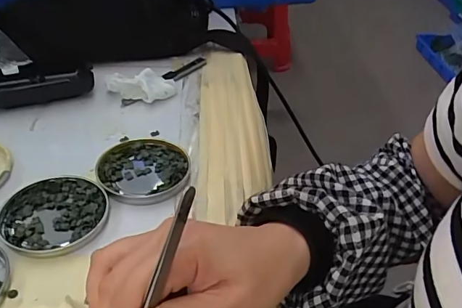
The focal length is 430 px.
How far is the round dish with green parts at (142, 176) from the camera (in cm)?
38.0
